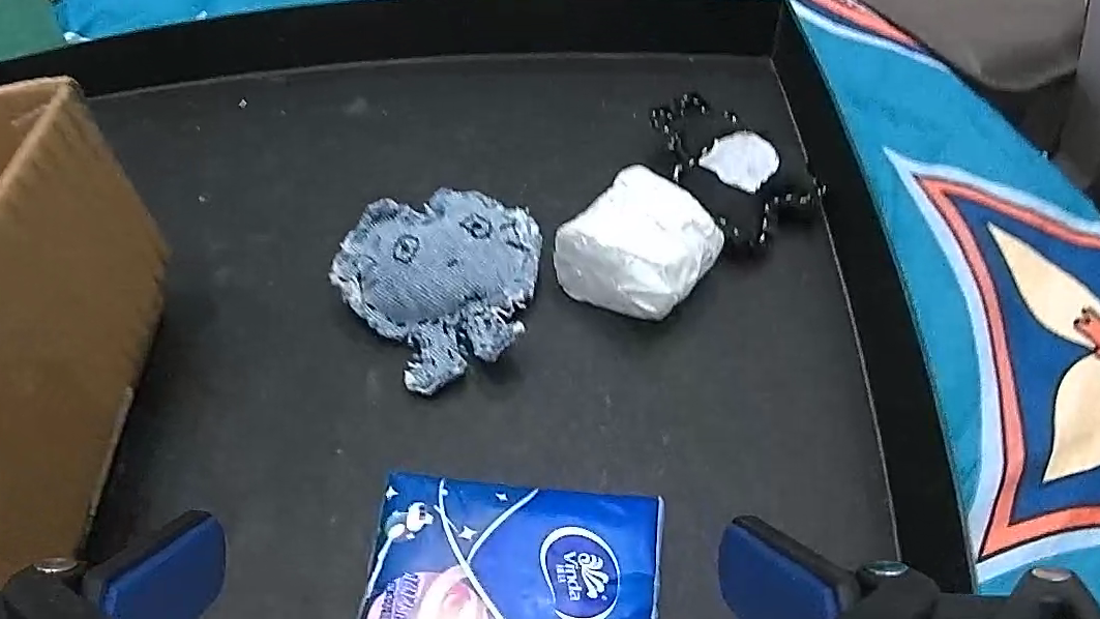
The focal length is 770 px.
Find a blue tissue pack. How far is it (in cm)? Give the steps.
Pixel: (516, 598)
Endpoints: (368, 574), (657, 602)
Span in the image = sqrt((657 - 368)^2 + (602 - 574)^2) = 290 px
Real span: about 6.8 cm
Distance = focal length * real span / span in the image = 770 * 6.8 / 290 = 18.1 cm
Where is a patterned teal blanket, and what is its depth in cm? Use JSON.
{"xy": [1069, 293], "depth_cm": 23.0}
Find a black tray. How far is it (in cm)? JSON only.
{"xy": [656, 396], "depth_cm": 22.2}
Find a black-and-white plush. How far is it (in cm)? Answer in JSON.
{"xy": [734, 174], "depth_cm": 24.8}
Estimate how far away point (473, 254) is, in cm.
23.7
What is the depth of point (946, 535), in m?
0.165
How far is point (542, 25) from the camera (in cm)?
31.3
